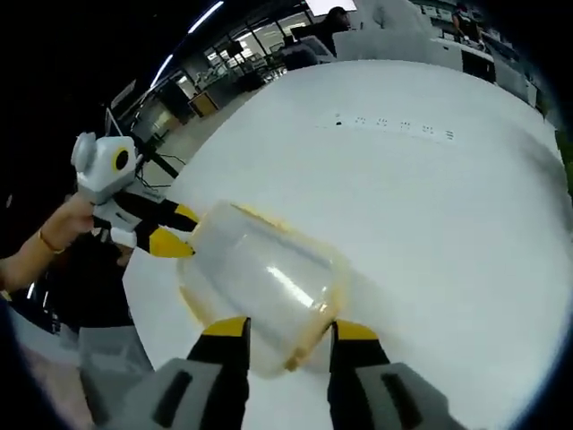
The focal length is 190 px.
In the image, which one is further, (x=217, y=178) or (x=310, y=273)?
(x=217, y=178)

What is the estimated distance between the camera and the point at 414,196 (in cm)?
18.9

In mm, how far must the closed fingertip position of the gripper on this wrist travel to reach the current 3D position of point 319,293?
59

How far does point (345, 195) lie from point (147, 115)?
6143 mm

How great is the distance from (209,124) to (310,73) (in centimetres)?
320.8

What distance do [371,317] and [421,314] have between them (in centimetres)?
5.1

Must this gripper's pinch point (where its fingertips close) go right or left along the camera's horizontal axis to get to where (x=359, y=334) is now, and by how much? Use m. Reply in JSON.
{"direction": "right", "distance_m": 0.026}

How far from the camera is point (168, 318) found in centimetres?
25.6

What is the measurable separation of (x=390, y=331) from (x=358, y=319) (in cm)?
3.5

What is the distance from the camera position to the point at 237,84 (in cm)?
339.3

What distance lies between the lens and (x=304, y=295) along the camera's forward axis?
7.28 inches

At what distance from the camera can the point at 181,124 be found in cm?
422.1

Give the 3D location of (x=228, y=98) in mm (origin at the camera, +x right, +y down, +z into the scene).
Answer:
(-1388, -3035, 3484)

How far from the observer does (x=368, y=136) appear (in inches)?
10.48

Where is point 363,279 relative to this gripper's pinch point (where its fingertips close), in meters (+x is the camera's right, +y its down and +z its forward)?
(0.064, -0.004, 0.047)

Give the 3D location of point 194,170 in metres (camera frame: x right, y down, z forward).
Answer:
(-0.272, -0.169, 0.482)

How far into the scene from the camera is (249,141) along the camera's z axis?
1.363 feet

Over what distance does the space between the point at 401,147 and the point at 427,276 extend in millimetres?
193

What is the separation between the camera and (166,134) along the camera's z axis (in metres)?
4.124

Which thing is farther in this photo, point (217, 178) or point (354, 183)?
point (217, 178)

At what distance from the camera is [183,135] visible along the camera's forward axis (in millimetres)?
3665

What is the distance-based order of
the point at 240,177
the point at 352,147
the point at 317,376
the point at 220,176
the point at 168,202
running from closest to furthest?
the point at 317,376 < the point at 168,202 < the point at 352,147 < the point at 240,177 < the point at 220,176

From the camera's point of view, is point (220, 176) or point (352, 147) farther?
point (220, 176)

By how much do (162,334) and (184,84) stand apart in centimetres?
571.9

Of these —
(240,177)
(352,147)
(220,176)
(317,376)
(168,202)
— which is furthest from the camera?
(220,176)

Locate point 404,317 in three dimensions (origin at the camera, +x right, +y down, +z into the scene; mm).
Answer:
(109, 84, 138)

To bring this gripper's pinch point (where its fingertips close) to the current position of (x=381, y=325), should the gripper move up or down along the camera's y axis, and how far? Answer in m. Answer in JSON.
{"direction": "down", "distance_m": 0.036}
